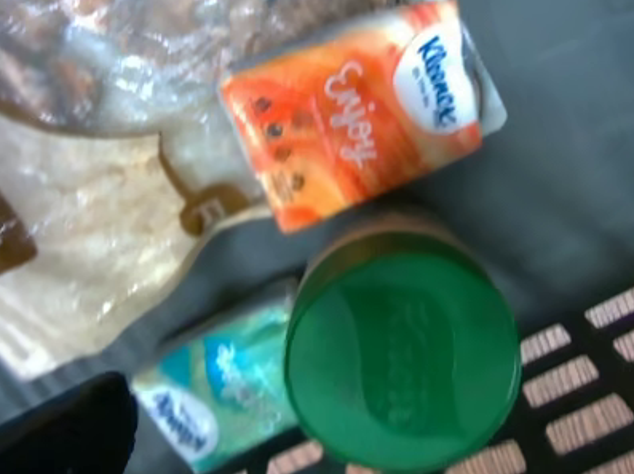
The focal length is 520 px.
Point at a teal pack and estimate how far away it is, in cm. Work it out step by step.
Pixel: (211, 393)
Edge pixels: (202, 328), (262, 441)
Span in pixels = sqrt((262 - 202)^2 + (441 - 328)^2) = 128 px
Real span ≈ 5.2 cm
Distance from the camera = focal length * real span / span in pixels = 520 * 5.2 / 128 = 21.1 cm
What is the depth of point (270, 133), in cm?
15.2
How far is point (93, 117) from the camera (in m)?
0.17
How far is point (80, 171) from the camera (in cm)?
16.7
